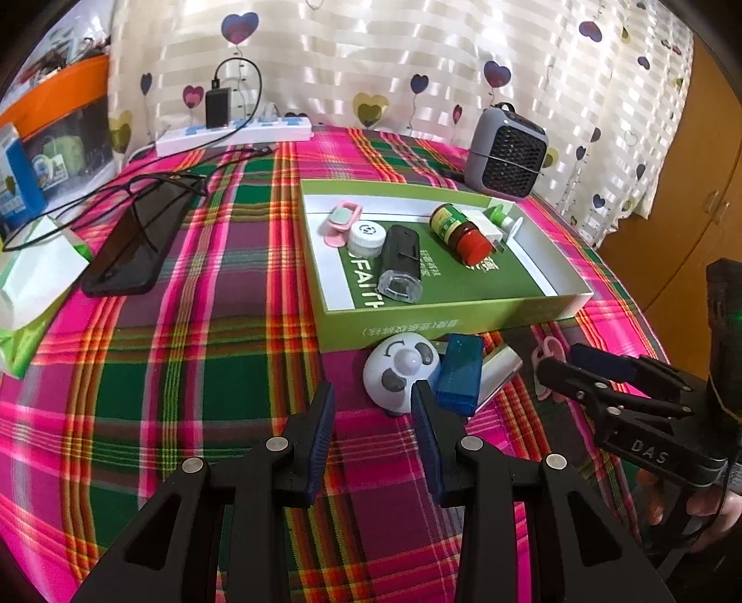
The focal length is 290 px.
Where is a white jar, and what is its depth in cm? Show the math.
Position in the image: (367, 238)
Opposite edges: (347, 236), (383, 242)
Size in pixels = √((383 - 347)² + (242 - 236)²) = 36 px
True size ≈ 2.7 cm
Distance = focal length · true size / size in pixels = 290 · 2.7 / 36 = 21.8 cm
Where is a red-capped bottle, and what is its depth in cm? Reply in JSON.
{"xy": [457, 230], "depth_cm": 22.6}
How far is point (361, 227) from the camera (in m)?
0.206
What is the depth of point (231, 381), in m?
0.135
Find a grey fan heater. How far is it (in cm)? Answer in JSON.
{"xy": [506, 156], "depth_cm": 30.6}
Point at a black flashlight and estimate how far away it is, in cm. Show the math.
Position in the image: (401, 265)
Opposite edges: (381, 261), (419, 265)
Size in pixels = √((419 - 381)² + (265 - 261)²) = 38 px
True size ≈ 2.6 cm
Distance = focal length · true size / size in pixels = 290 · 2.6 / 38 = 19.8 cm
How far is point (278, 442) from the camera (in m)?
0.076
